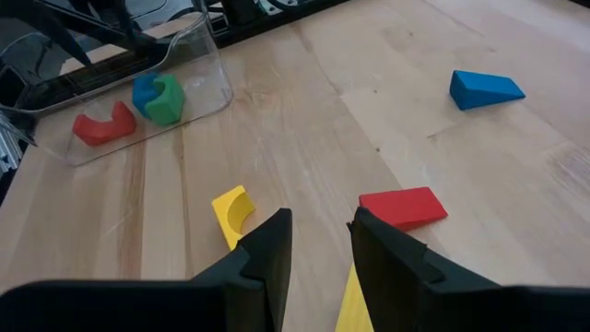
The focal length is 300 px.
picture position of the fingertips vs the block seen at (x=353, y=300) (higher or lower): higher
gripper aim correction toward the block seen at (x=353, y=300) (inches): 1.0 right, then 3.6 down
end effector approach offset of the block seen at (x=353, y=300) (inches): 2.1
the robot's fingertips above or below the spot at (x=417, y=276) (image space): above
